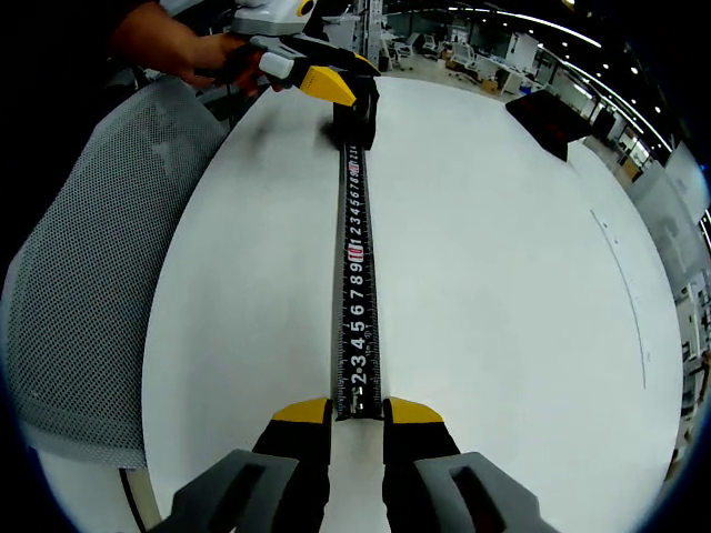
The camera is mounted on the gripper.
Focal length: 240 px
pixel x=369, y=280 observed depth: 0.151m.
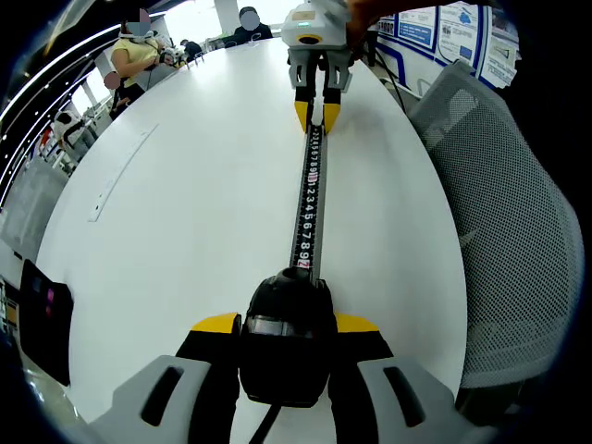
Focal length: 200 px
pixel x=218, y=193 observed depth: 0.232m.
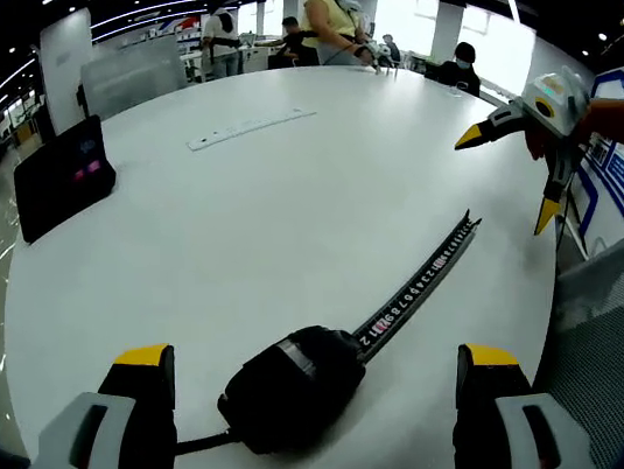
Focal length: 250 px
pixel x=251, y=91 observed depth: 0.693m.
